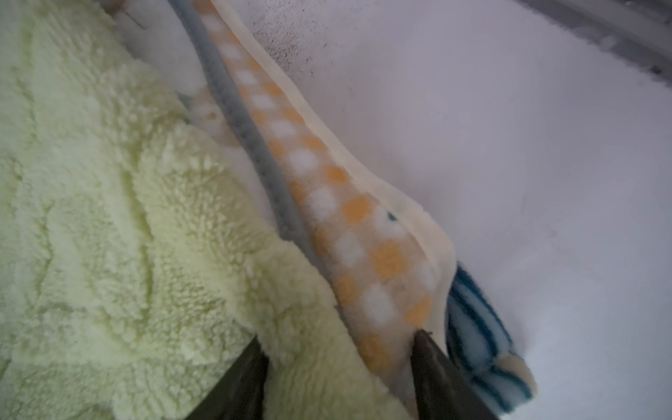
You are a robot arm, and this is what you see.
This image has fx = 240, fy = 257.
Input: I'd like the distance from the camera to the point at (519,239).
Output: 5.0 in
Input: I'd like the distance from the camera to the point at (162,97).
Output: 3.0 in
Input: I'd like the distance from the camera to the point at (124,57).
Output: 3.0 in
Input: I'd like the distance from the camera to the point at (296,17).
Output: 8.0 in
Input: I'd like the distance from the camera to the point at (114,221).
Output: 3.4 in
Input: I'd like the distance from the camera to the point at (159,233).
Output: 3.2 in
